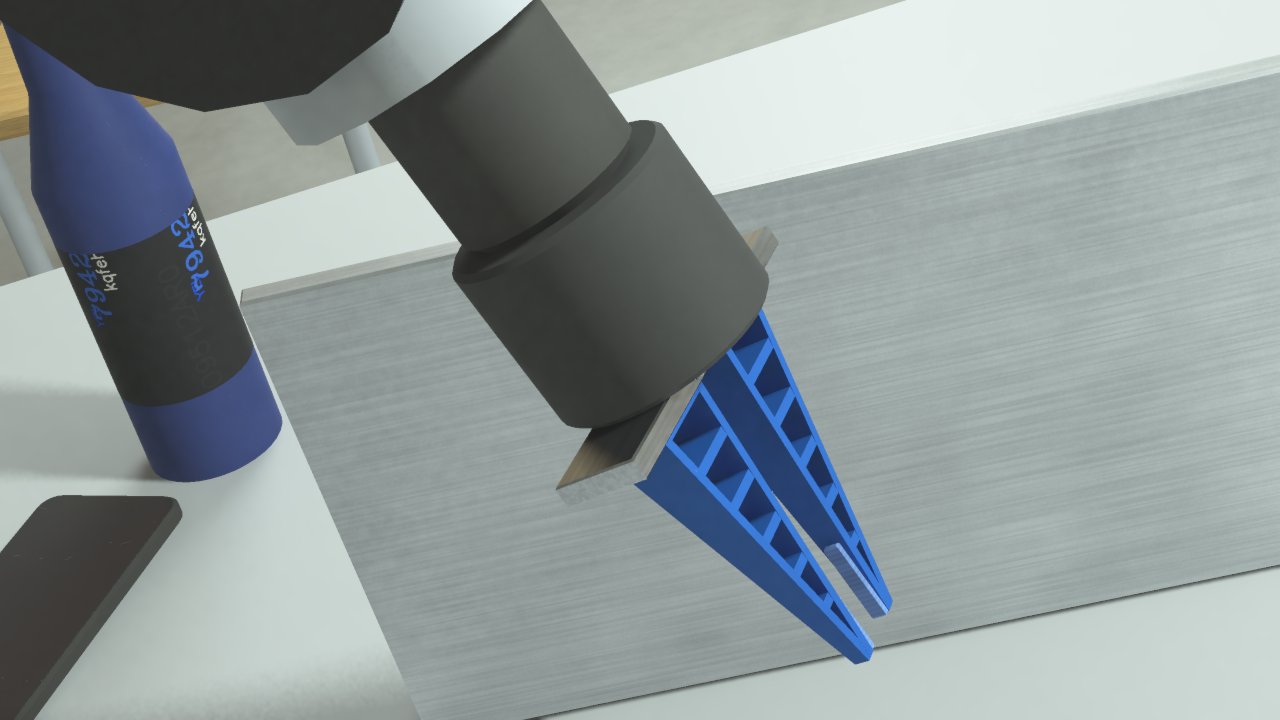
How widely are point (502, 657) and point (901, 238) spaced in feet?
0.676

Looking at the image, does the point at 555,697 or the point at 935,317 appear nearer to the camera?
the point at 935,317

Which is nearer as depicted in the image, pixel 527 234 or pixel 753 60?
pixel 527 234

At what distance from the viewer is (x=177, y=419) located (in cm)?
91.3

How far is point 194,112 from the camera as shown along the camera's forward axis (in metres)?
3.326

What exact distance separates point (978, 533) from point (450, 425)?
17.6 cm

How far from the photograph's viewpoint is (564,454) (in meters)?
0.676

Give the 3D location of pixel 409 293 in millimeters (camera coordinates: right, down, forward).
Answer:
(-67, -19, 634)

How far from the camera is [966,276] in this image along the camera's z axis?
64.3 centimetres

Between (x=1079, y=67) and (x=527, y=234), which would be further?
(x=1079, y=67)

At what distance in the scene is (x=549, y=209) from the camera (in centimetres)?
48.5

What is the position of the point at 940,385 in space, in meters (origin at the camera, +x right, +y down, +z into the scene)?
(0.092, 0.008, 0.668)

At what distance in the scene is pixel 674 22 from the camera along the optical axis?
3.189m

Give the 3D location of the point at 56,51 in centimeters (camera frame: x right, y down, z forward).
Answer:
(-12.0, -6.4, 45.0)

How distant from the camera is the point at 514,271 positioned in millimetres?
486

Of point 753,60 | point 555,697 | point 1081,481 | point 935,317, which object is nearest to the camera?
point 935,317

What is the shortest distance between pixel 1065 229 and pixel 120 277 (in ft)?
1.345

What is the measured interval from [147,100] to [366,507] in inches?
64.72

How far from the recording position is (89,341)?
3.475ft

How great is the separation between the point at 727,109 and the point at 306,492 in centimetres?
32.8

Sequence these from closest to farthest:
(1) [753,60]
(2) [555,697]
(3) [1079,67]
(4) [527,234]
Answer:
(4) [527,234] < (2) [555,697] < (3) [1079,67] < (1) [753,60]

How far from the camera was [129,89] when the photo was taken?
45.3cm

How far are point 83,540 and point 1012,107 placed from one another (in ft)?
1.544
